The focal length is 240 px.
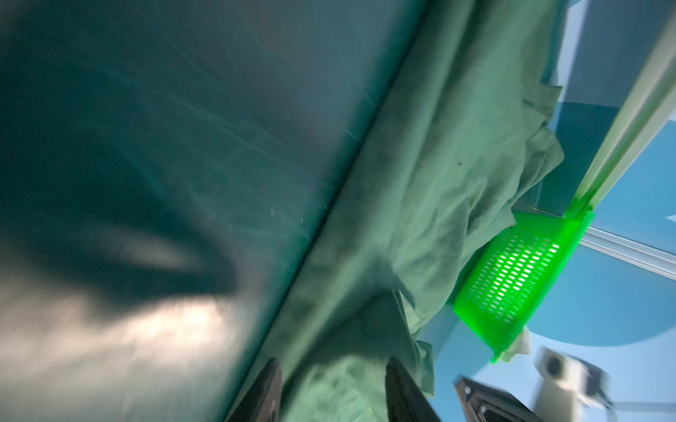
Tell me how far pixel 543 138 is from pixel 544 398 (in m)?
0.263

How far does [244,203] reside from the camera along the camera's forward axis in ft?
0.276

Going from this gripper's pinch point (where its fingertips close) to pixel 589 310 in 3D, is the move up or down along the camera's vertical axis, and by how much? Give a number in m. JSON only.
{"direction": "down", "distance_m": 0.151}

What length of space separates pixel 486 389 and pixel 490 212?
0.627 feet

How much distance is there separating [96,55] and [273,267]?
8.2 cm

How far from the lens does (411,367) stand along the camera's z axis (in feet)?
0.416

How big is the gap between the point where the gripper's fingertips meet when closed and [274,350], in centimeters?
4.5

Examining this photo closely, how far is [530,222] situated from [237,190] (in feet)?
1.461

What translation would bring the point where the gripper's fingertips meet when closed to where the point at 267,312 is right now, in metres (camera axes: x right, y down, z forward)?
(-0.033, -0.006, 0.023)

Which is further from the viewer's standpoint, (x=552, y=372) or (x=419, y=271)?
(x=552, y=372)

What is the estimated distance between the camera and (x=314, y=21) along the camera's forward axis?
0.242ft

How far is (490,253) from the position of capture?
392 millimetres

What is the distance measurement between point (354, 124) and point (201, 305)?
3.62 inches

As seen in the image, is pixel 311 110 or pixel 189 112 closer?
pixel 189 112

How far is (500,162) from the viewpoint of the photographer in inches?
7.48

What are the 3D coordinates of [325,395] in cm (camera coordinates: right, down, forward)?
(-0.6, 9.9, 14.1)

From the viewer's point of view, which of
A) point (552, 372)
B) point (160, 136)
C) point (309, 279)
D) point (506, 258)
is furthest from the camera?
point (506, 258)

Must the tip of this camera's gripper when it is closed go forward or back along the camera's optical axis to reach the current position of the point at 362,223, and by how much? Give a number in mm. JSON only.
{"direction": "forward", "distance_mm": 21}

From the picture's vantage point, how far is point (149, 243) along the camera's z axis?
70mm

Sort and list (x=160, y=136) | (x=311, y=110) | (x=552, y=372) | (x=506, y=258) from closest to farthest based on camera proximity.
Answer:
(x=160, y=136) → (x=311, y=110) → (x=552, y=372) → (x=506, y=258)

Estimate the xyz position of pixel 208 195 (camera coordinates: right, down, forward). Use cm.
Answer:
(-4.0, -0.6, 7.5)

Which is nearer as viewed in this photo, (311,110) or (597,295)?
(311,110)

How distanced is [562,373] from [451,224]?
8.84 inches

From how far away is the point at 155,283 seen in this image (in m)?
0.076

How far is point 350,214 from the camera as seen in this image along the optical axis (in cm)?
11.5

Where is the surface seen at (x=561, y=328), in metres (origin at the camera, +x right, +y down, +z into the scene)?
(0.543, 0.250, 0.565)

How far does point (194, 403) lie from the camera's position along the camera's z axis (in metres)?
0.110
